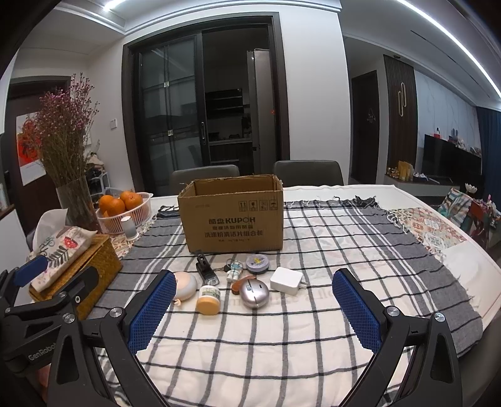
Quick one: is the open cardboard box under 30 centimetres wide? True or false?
True
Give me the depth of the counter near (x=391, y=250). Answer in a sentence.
The depth is 40.2 centimetres.
